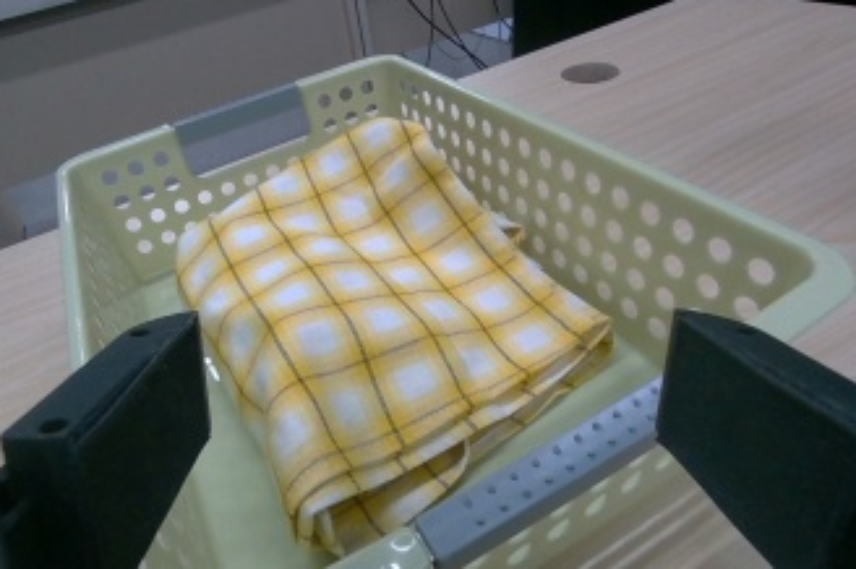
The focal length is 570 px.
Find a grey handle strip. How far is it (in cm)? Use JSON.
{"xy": [510, 499], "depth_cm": 12.1}
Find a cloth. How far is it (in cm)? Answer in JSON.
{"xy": [397, 338], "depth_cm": 22.7}
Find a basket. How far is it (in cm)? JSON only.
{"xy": [651, 249], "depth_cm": 21.8}
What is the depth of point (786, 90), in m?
0.42
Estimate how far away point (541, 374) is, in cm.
23.3
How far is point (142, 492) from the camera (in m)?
0.07
